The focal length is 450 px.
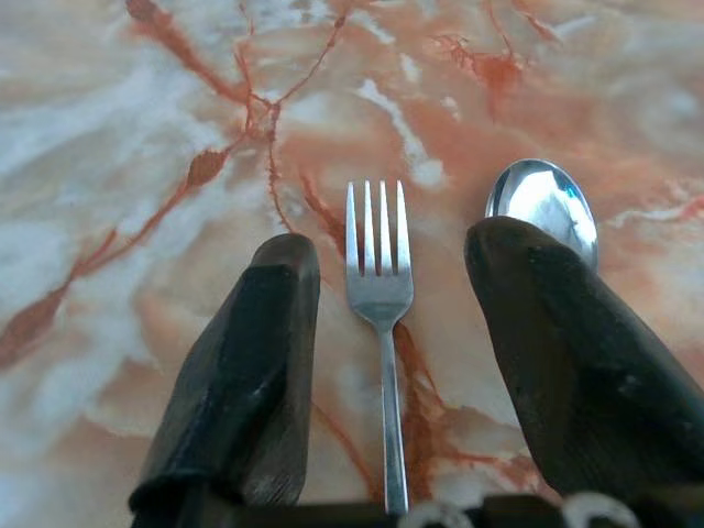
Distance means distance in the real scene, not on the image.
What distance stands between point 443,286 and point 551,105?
0.12 meters

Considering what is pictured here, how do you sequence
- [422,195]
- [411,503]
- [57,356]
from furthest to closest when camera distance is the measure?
[422,195] → [57,356] → [411,503]

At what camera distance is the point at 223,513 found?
0.06 m

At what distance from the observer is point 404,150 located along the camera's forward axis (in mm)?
195

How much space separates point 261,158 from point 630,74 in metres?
0.19

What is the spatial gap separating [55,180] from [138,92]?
61 mm

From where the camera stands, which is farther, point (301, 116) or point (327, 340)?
point (301, 116)

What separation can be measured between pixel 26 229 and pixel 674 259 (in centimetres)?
25.0

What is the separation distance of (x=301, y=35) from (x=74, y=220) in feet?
0.50

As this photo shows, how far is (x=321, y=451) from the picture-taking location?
128 mm

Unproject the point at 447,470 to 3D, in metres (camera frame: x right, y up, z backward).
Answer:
(0.028, -0.062, -0.125)

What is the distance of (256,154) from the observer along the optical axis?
19.4cm

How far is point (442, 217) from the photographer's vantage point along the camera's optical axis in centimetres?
17.4

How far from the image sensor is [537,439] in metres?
0.08

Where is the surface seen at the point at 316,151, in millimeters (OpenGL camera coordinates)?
(-14, 46, -195)

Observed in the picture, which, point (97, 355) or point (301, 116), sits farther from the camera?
point (301, 116)

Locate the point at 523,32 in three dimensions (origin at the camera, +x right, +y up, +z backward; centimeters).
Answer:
(9.7, 12.4, -24.4)

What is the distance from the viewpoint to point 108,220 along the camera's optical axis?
0.574 feet

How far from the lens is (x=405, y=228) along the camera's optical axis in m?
0.17

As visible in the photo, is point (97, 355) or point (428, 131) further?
point (428, 131)

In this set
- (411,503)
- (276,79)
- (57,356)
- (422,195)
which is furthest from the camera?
(276,79)

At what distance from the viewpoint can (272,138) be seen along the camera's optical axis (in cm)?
19.9
